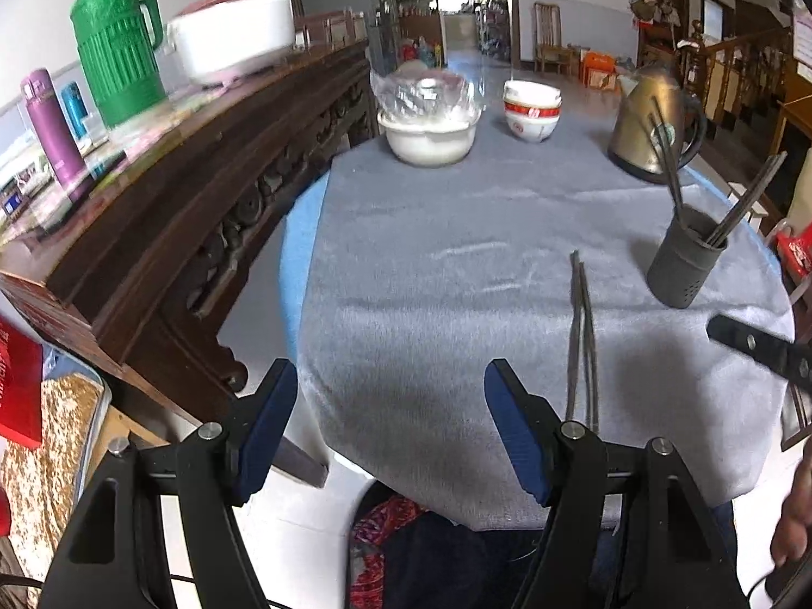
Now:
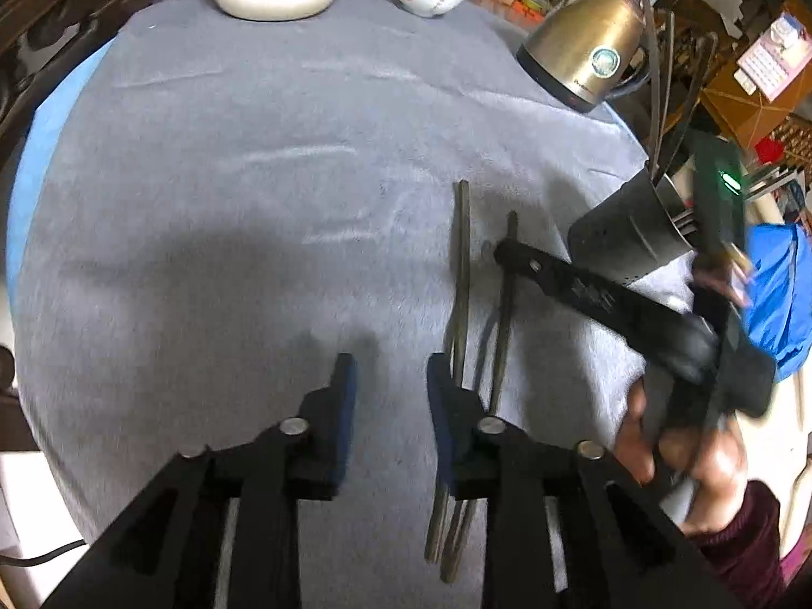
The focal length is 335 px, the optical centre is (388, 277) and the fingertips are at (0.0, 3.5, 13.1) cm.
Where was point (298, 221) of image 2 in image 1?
[479, 281]
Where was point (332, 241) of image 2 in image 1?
[499, 290]
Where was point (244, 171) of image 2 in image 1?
[445, 258]
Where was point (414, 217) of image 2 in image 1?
[542, 275]
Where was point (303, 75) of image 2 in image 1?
[466, 203]
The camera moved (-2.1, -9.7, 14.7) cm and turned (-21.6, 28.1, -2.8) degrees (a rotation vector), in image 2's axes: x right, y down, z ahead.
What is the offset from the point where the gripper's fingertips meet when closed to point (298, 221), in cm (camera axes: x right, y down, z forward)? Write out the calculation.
Same point in image 1: (479, 281)
Lens distortion: small
Corrected for the turn = (479, 281) rotated by (21.6, -28.1, 2.8) degrees = (313, 148)
Disparity in y = 148 - 221 = -73 px
Pixels from centre = 148 - 277 = -129 px
Depth = (focal length · move down - pixels from centre · move ahead) / disparity = (335 · (-9.7) - (-129) · 14.7) / (-73) = (-3249.5 - (-1896.3)) / (-73) = -1353.2 / (-73) = 18.5 cm
Right of the camera ≈ -5.2 cm
Down from the camera ≈ -3.2 cm
From the fingertips = (right, down, depth) - fingertips = (-5.2, -3.2, 18.5) - (0.0, 3.5, 13.1) = (-5.2, -6.7, 5.4) cm
Between the fingers? no
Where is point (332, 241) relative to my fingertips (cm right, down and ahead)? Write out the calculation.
Same point in image 1: (499, 290)
Lens distortion: small
Corrected for the turn = (499, 290) rotated by (21.6, -28.1, 2.8) degrees = (332, 160)
Disparity in y = 160 - 241 = -81 px
Pixels from centre = 160 - 277 = -117 px
Depth = (focal length · move down - pixels from centre · move ahead) / disparity = (335 · (-9.7) - (-117) · 14.7) / (-81) = (-3249.5 - (-1719.9)) / (-81) = -1529.6 / (-81) = 18.9 cm
Right of the camera = (x - centre x) · depth / focal length = (332 - 388) · 18.9 / 335 = -3.2 cm
Down from the camera = (y - centre y) · depth / focal length = (241 - 277) · 18.9 / 335 = -2.0 cm
From the fingertips = (right, down, depth) - fingertips = (-3.2, -2.0, 18.9) - (0.0, 3.5, 13.1) = (-3.2, -5.5, 5.8) cm
Between the fingers? no
